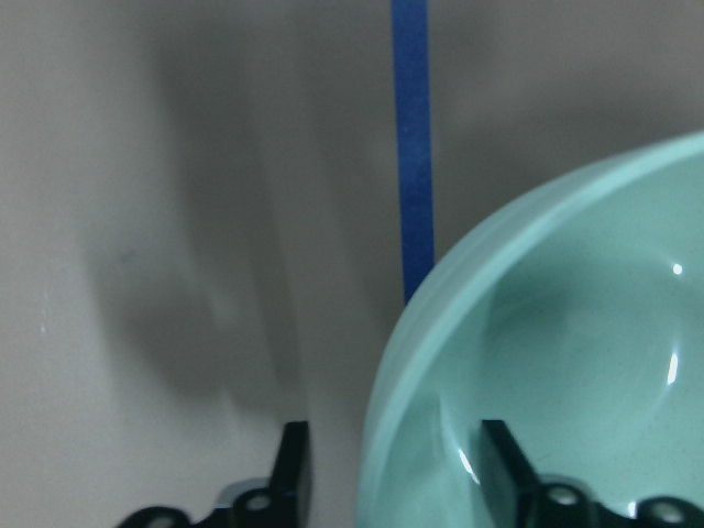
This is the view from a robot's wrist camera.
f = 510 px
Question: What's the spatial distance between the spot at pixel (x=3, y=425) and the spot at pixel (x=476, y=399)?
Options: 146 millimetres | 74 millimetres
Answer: 146 millimetres

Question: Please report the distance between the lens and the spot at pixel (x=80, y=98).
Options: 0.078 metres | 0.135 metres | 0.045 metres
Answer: 0.135 metres

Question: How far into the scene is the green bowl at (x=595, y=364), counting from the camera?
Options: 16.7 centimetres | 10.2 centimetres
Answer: 16.7 centimetres

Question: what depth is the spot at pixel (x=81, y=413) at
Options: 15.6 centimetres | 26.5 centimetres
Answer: 15.6 centimetres

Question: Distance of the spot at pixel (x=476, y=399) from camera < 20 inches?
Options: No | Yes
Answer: Yes

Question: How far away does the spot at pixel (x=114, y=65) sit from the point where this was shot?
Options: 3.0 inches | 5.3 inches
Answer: 5.3 inches

